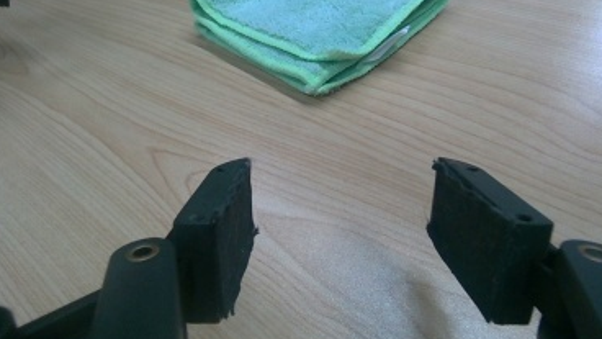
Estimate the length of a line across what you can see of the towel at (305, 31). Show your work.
Actual span ≈ 14.2 cm
Edges: (198, 31), (419, 31)
Apparent span = 419 - 198 = 221 px
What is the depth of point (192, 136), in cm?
18.1
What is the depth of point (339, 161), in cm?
15.9
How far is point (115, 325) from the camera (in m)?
0.049
